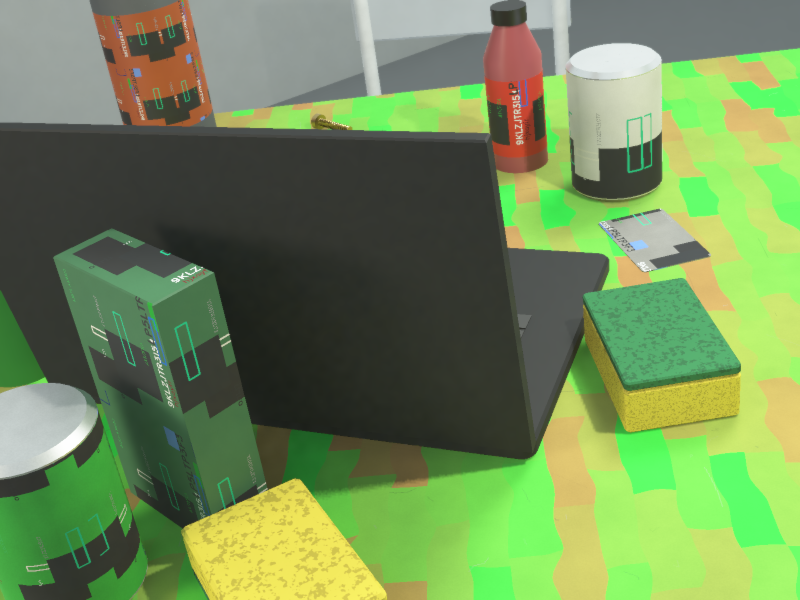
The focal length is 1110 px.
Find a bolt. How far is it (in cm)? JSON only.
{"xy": [325, 123], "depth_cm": 110.2}
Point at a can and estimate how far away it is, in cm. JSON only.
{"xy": [615, 121], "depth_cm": 85.6}
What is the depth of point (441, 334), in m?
0.590
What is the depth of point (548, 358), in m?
0.699
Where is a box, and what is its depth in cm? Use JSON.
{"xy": [163, 375], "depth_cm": 54.3}
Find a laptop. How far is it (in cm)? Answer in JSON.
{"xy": [315, 271], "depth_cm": 59.1}
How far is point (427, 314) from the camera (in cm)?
58.4
